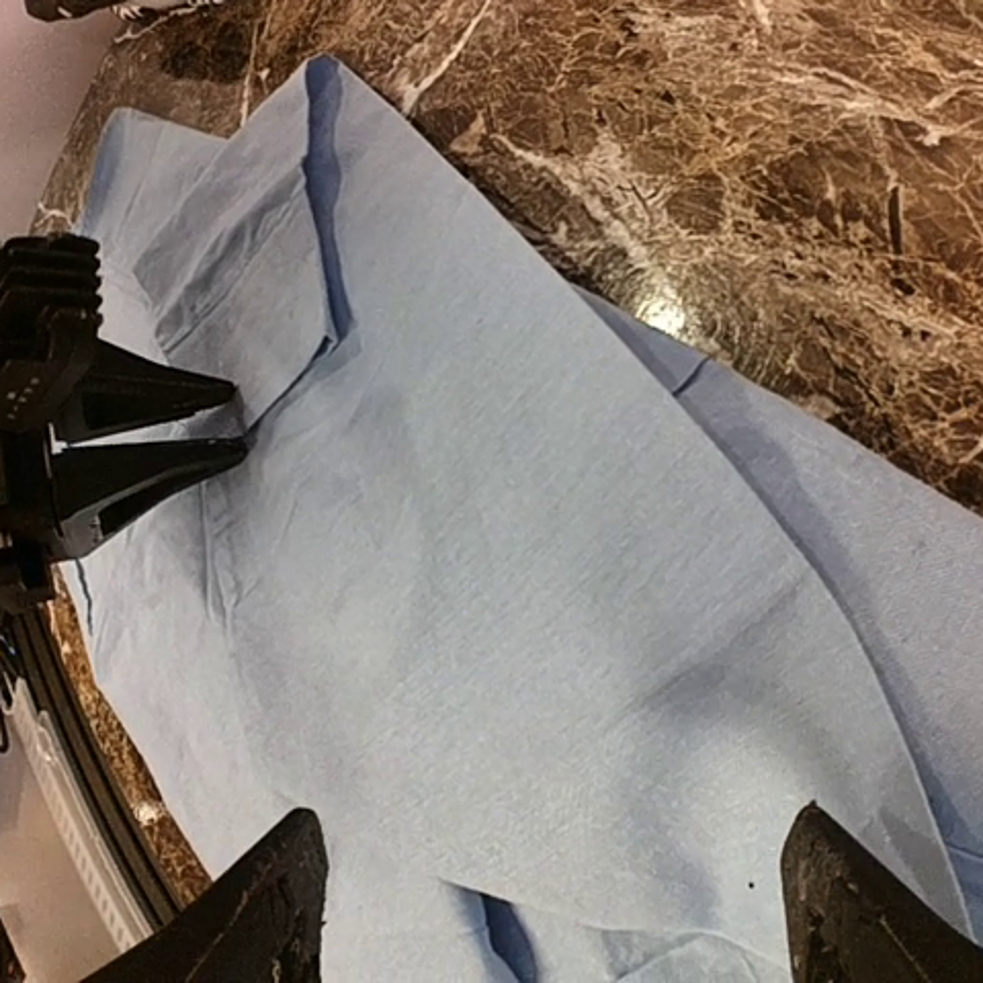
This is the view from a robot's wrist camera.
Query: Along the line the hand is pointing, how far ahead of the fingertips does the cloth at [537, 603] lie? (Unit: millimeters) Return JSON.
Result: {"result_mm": 68}
